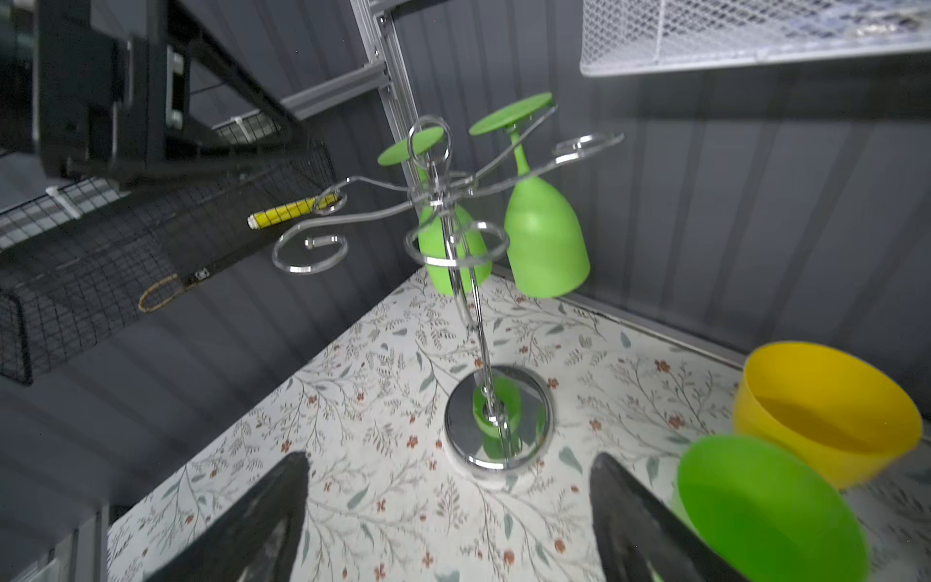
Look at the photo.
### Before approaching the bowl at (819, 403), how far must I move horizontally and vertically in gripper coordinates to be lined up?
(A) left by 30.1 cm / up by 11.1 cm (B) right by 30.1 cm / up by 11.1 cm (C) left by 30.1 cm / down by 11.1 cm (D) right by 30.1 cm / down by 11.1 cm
D

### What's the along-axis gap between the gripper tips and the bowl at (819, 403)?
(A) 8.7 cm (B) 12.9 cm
B

